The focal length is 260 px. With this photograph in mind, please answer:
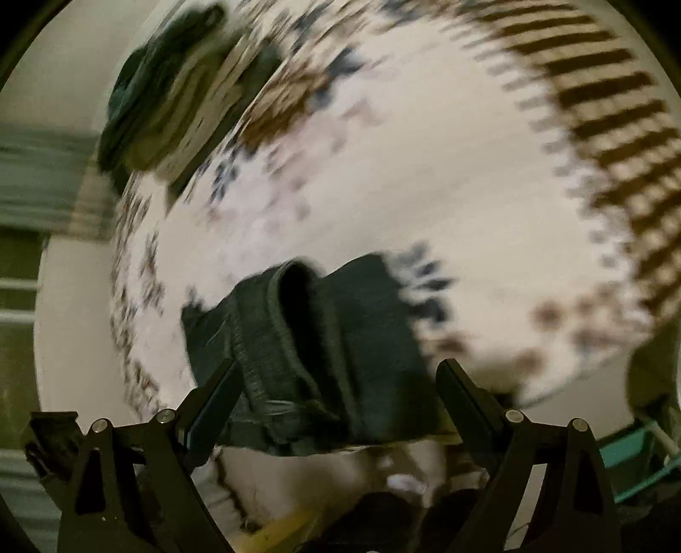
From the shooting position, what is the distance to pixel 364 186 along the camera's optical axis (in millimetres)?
238

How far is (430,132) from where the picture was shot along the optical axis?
0.20 meters

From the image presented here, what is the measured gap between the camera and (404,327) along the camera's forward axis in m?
0.22

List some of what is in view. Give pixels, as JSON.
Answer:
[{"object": "jeans", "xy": [324, 353]}, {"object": "teal bin", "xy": [639, 460]}]

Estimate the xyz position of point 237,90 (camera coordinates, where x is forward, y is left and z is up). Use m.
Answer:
(0.342, 0.182, 0.356)

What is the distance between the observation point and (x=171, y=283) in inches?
19.24

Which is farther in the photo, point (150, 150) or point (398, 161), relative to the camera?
point (150, 150)

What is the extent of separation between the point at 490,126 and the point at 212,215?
0.41 metres

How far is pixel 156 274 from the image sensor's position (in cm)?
54.7

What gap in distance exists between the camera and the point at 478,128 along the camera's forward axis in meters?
0.18

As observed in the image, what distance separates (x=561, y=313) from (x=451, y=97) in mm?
218

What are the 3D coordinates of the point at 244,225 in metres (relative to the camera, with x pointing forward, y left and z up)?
(0.336, 0.131, 0.087)

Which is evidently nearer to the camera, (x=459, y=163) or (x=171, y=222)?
(x=459, y=163)

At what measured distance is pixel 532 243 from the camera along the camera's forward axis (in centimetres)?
16.6

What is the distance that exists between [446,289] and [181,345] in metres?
0.52

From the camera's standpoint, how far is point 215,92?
0.32 meters

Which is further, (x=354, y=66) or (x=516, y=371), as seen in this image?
(x=354, y=66)

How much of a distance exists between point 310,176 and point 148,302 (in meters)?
0.63
